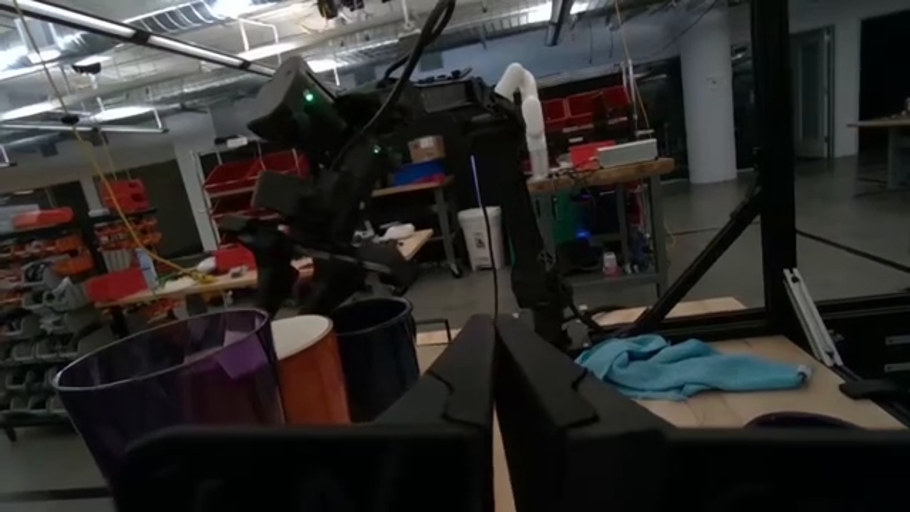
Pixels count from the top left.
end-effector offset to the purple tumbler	126 millimeters to the left, 57 millimeters down, 69 millimeters forward
